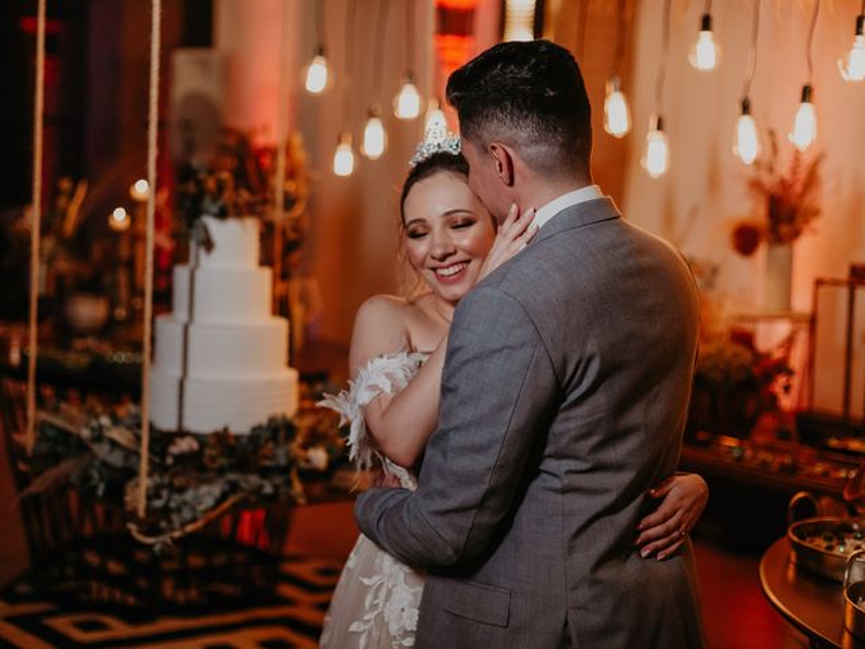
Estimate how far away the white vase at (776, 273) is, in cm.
578.1
